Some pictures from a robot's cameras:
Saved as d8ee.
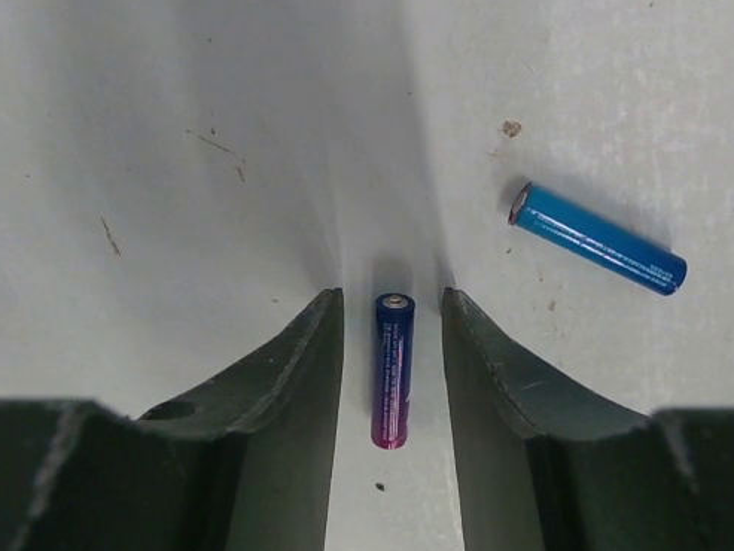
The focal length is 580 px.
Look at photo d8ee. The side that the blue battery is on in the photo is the right.
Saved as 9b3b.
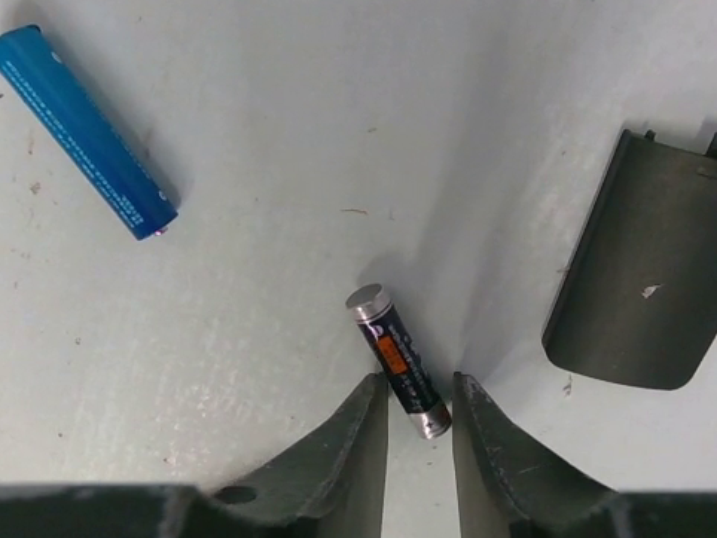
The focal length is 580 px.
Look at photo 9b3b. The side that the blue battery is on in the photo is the left.
